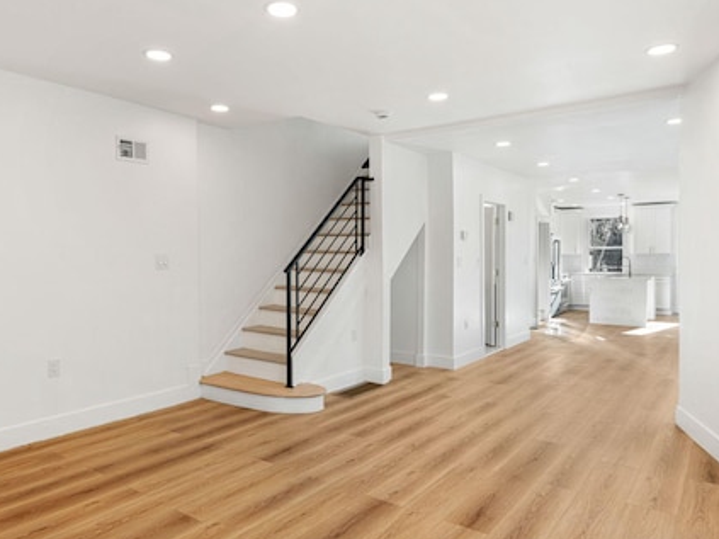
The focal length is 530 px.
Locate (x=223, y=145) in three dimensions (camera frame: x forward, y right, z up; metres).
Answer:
(5.47, -1.45, 1.31)

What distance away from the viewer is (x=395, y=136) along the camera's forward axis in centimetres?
585

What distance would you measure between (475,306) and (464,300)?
0.42 m

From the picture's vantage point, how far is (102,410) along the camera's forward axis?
14.0 ft

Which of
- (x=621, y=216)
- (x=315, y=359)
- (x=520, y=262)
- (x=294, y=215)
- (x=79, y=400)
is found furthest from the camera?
(x=621, y=216)

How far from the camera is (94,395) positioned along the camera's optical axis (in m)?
4.21

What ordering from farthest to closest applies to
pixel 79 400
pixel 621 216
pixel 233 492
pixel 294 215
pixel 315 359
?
pixel 621 216 → pixel 294 215 → pixel 315 359 → pixel 79 400 → pixel 233 492

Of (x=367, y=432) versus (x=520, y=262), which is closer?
(x=367, y=432)

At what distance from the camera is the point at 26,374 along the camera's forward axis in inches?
147

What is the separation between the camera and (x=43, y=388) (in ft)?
12.6

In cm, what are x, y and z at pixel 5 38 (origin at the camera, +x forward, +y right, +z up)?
(300, -215, 141)

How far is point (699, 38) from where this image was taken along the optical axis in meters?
3.43

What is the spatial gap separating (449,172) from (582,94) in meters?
2.40

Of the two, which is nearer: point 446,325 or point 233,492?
point 233,492

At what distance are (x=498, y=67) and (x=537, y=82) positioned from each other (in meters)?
0.51

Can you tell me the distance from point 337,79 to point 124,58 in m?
1.50

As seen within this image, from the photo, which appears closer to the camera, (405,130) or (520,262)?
(405,130)

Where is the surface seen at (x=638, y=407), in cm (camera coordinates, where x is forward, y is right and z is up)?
(527, 258, -129)

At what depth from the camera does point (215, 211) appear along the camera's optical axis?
5.39m

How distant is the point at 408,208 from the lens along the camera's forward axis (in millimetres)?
6449

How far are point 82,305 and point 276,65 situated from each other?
2.45 m

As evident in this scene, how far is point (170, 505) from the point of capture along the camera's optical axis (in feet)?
9.56

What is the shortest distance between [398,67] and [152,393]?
3482mm
